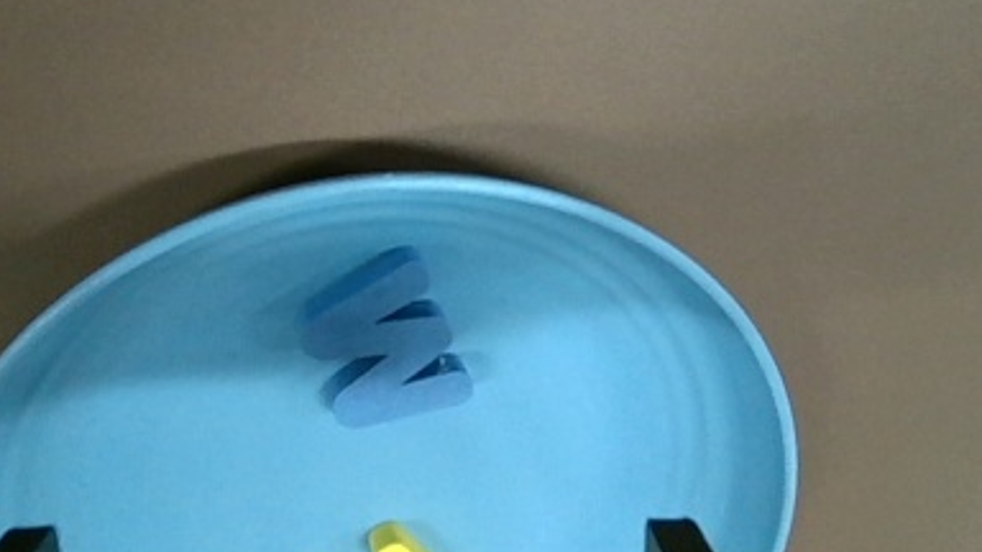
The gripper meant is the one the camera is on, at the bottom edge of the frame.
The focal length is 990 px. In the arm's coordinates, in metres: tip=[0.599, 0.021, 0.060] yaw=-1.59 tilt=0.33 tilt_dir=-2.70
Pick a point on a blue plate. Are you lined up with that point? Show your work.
Blue plate: at (113, 405)
Where the gripper would land: (329, 348)
Error right in the picture ≈ -0.047 m
Error up in the picture ≈ -0.010 m
Picture right, in the arm's axes = (cos(yaw), sin(yaw)) = (cos(-1.59), sin(-1.59)) = (-0.019, -1.000)
Picture up, in the arm's axes = (-sin(yaw), cos(yaw)) = (1.000, -0.019)
Move = error right · picture right + error up · picture up = -0.047 · (-0.019, -1.000) + (-0.010) · (1.000, -0.019) = (-0.009, 0.047) m
Goal = tip + move = (0.599, 0.021) + (-0.009, 0.047) = (0.590, 0.068) m
Length of the move = √((-0.009)² + 0.047²) = 0.048 m
Lined up (within 0.02 m)? 0.048 ≥ 0.02, so no
